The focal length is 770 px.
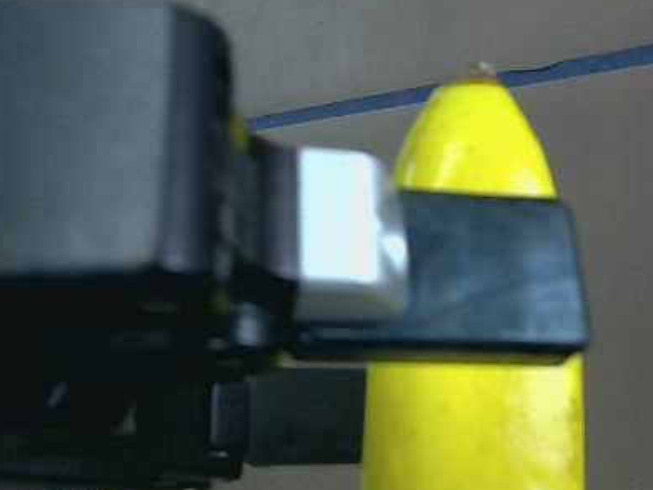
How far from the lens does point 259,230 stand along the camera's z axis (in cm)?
8.2

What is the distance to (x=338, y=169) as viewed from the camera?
0.290 ft

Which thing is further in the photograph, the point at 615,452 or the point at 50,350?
the point at 615,452

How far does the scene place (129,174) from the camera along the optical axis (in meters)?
0.068

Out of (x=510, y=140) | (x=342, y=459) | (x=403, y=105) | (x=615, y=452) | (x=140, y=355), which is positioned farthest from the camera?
(x=403, y=105)

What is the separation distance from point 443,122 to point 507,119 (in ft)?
0.037

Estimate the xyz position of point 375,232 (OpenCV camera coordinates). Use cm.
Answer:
(0.6, -0.1, 8.7)

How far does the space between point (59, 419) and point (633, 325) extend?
11.52 inches

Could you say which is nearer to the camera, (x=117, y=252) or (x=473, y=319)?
(x=117, y=252)

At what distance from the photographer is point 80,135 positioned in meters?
0.068

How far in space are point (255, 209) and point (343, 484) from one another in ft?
1.217

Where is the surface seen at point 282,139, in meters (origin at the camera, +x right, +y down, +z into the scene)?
(-0.030, -0.072, 0.530)

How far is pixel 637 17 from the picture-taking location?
37.4 centimetres

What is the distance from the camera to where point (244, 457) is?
16.2cm

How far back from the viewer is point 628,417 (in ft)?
1.084

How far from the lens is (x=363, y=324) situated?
89mm

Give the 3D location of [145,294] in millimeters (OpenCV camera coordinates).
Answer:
(-16, 4, 70)

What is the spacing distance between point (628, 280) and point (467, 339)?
28.3 centimetres

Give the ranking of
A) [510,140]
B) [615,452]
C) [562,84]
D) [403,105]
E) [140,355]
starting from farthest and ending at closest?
[403,105] → [562,84] → [615,452] → [510,140] → [140,355]

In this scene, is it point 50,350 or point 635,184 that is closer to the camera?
point 50,350

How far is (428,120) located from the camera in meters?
0.138

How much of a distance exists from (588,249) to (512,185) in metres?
0.253

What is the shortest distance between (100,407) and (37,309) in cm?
4.0
